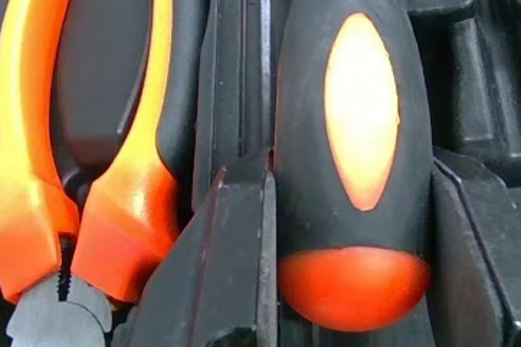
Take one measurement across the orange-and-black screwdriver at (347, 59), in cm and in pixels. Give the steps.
Real size ~ 2.2 cm
Edges: (279, 59), (419, 59)
Size in pixels = 419 - 279 = 140 px
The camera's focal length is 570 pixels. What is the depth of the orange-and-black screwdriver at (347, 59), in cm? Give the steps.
Distance from the camera = focal length * real size / size in pixels = 570 * 2.2 / 140 = 9.0 cm
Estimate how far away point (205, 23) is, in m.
0.12
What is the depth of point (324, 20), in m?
0.09
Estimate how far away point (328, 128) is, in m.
0.08
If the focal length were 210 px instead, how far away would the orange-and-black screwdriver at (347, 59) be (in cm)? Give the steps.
Distance from the camera = focal length * real size / size in pixels = 210 * 2.2 / 140 = 3.3 cm
